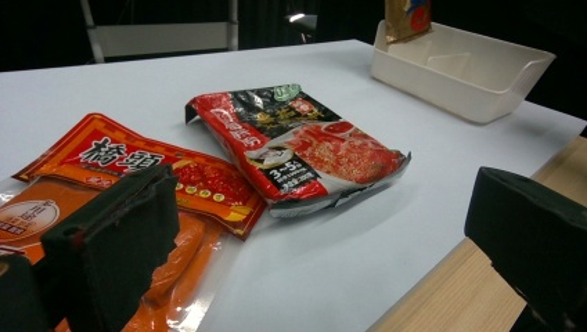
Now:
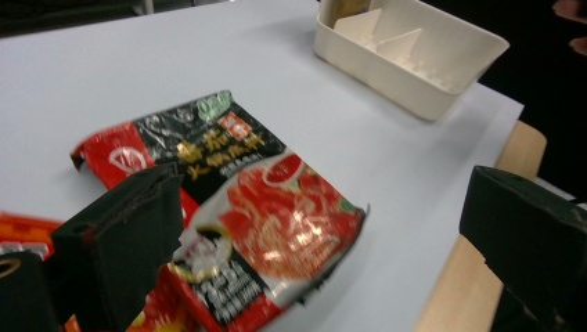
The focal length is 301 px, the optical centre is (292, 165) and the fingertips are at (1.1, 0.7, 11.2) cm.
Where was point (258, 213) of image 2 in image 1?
[316, 141]
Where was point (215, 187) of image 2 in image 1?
[283, 131]
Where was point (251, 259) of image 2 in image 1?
[308, 160]
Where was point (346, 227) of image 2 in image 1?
[389, 161]
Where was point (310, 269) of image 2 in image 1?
[355, 177]
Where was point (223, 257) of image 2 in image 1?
[287, 158]
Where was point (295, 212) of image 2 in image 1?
[345, 143]
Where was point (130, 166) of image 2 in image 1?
[223, 119]
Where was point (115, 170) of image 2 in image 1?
[213, 117]
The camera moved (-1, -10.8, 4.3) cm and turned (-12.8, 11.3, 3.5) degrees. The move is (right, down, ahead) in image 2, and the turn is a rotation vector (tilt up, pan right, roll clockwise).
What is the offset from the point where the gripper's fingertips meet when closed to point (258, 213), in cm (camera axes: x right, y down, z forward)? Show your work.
Match in image 1: (316, 141)
Lens distortion: small
Without the rotation = (316, 141) rotated by (12.8, -11.3, -3.5) degrees = (252, 71)
Parallax in y = 71 - 213 = -142 px
Pixels from centre = 71 - 165 = -94 px
Depth = (focal length * move down - pixels from centre * move ahead) / parallax = (301 * (-10.8) - (-94) * 4.3) / (-142) = (-3250.8 - (-404.2)) / (-142) = -2846.6 / (-142) = 20.0 cm
Right of the camera = (x - centre x) * depth / focal length = (258 - 292) * 20.0 / 301 = -2.3 cm
Down from the camera = (y - centre y) * depth / focal length = (213 - 165) * 20.0 / 301 = 3.2 cm
From the fingertips = (right, down, depth) - fingertips = (-2.3, 3.2, 20.0) - (1.1, 0.7, 11.2) = (-3.4, 2.5, 8.8) cm
If I closed now, would that point be between the fingertips? no
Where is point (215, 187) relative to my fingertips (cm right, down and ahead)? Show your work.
Match in image 1: (283, 131)
Lens distortion: small
Without the rotation = (283, 131) rotated by (12.8, -11.3, -3.5) degrees = (216, 60)
Parallax in y = 60 - 187 = -127 px
Pixels from centre = 60 - 165 = -105 px
Depth = (focal length * move down - pixels from centre * move ahead) / parallax = (301 * (-10.8) - (-105) * 4.3) / (-127) = (-3250.8 - (-451.5)) / (-127) = -2799.3 / (-127) = 22.0 cm
Right of the camera = (x - centre x) * depth / focal length = (215 - 292) * 22.0 / 301 = -5.6 cm
Down from the camera = (y - centre y) * depth / focal length = (187 - 165) * 22.0 / 301 = 1.6 cm
From the fingertips = (right, down, depth) - fingertips = (-5.6, 1.6, 22.0) - (1.1, 0.7, 11.2) = (-6.7, 0.9, 10.8) cm
If I closed now, would that point be between the fingertips? no
